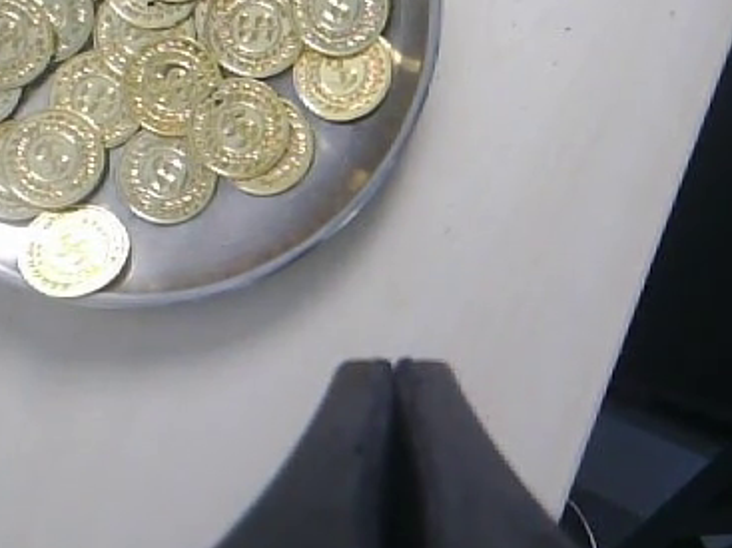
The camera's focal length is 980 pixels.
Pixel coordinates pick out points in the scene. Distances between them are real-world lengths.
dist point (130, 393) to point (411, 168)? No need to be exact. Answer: approximately 12 centimeters
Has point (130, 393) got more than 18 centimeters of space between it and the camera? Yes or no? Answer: yes
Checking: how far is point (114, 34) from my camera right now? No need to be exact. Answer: approximately 33 centimeters
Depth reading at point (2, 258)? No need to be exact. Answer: approximately 33 centimeters
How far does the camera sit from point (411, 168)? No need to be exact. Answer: approximately 33 centimeters
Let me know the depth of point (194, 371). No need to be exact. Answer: approximately 34 centimeters
